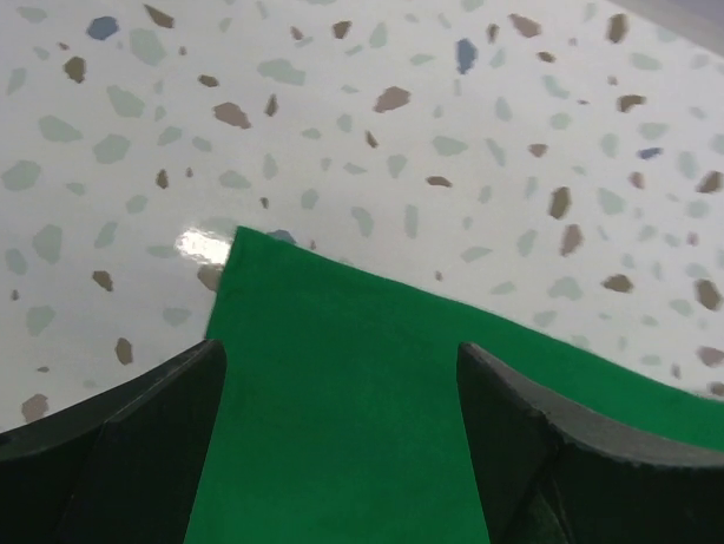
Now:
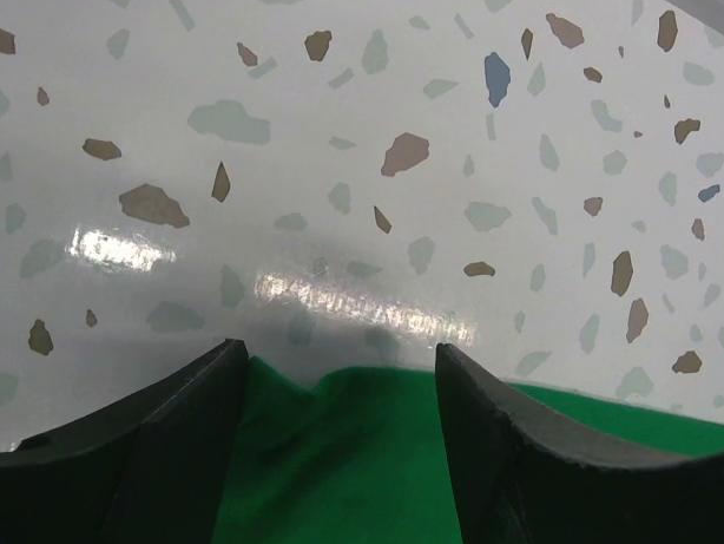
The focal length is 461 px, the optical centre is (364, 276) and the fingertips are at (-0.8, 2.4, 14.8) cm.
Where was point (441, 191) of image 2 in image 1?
[415, 126]
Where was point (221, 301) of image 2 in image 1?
[262, 173]
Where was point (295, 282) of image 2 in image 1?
[309, 171]
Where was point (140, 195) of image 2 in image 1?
[224, 107]
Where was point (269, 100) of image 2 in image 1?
[307, 61]
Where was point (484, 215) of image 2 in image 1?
[446, 145]
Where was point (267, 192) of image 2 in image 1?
[298, 114]
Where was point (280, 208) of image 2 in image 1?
[305, 124]
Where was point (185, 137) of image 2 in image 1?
[254, 78]
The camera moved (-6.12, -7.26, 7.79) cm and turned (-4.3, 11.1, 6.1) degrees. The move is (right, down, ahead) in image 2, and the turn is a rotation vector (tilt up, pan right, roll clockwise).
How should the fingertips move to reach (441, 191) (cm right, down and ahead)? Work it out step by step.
In image 1: (415, 126)
Lens distortion: small
With the camera's turn undone = (415, 126) rotated by (4.3, -11.1, -6.1) degrees = (307, 87)
Disparity in x = 307 - 441 = -134 px
Pixels from centre = 307 - 364 = -57 px
Depth = (focal length × move right - pixels from centre × move ahead) / disparity = (461 × (-6.12) - (-57) × 7.79) / (-134) = (-2821.32 - (-444.03)) / (-134) = -2377.29 / (-134) = 17.7 cm
Right of the camera = (x - centre x) × depth / focal length = (441 - 364) × 17.7 / 461 = 3.0 cm
Down from the camera = (y - centre y) × depth / focal length = (191 - 276) × 17.7 / 461 = -3.3 cm
Offset = (right, down, depth) - fingertips = (3.0, -3.3, 17.7) - (-0.8, 2.4, 14.8) = (3.8, -5.7, 2.9) cm
Is that point where the fingertips would close? no
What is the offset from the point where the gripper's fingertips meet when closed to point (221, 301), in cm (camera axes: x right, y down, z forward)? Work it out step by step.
In image 1: (262, 173)
Lens distortion: small
With the camera's turn undone = (262, 173) rotated by (4.3, -11.1, -6.1) degrees = (146, 145)
Disparity in y = 145 - 301 = -156 px
Pixels from centre = 145 - 276 = -131 px
Depth = (focal length × move down - pixels from centre × move ahead) / disparity = (461 × (-7.26) - (-131) × 7.79) / (-156) = (-3346.86 - (-1020.49)) / (-156) = -2326.37 / (-156) = 14.9 cm
Right of the camera = (x - centre x) × depth / focal length = (221 - 364) × 14.9 / 461 = -4.6 cm
Down from the camera = (y - centre y) × depth / focal length = (301 - 276) × 14.9 / 461 = 0.8 cm
Offset = (right, down, depth) - fingertips = (-4.6, 0.8, 14.9) - (-0.8, 2.4, 14.8) = (-3.8, -1.6, 0.1) cm
Is that point where the fingertips would close? maybe
